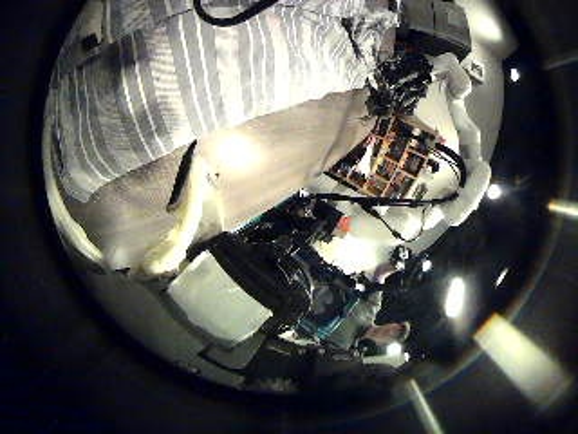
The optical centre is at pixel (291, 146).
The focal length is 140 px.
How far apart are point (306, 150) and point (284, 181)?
83 mm

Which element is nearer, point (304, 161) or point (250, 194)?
point (250, 194)

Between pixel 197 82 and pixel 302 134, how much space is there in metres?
0.205

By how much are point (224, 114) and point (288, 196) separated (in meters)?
0.264

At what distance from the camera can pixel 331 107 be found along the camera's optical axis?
313 mm

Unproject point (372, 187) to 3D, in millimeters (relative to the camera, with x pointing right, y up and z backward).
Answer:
(1666, -832, -2465)

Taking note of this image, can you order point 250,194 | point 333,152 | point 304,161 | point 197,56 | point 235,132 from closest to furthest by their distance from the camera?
1. point 197,56
2. point 235,132
3. point 250,194
4. point 304,161
5. point 333,152

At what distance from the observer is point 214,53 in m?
0.094

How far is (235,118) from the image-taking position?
13.8 centimetres

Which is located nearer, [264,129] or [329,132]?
[264,129]

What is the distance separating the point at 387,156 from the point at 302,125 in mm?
2455

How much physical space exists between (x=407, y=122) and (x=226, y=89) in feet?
8.148

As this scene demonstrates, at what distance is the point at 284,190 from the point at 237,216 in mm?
120

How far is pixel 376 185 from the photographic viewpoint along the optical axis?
2.416 meters

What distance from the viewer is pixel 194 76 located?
0.090 metres

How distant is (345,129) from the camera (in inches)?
17.26

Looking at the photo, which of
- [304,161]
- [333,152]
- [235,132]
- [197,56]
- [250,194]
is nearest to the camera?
[197,56]

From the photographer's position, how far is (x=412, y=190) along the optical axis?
1772 mm

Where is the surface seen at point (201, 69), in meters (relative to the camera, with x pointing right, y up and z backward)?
(-0.076, 0.065, -0.092)

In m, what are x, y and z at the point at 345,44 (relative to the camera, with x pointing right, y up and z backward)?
(0.104, 0.194, -0.210)

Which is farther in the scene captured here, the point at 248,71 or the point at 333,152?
the point at 333,152

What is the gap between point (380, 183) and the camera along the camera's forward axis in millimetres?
2349

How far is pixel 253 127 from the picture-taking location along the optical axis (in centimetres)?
18.2
